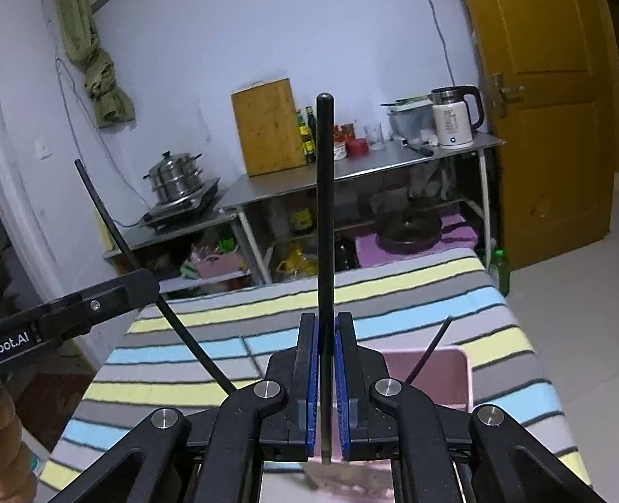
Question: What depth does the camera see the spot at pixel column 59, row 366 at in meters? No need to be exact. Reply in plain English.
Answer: About 1.7m from the camera.

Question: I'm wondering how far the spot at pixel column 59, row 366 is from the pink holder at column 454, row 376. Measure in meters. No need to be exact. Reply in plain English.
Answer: 2.5m

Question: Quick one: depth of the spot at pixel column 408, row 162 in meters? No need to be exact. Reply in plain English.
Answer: I'd estimate 1.2m.

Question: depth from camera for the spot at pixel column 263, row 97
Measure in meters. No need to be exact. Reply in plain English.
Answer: Looks like 1.5m.

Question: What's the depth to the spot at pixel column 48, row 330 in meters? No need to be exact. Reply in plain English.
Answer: That's 0.1m.

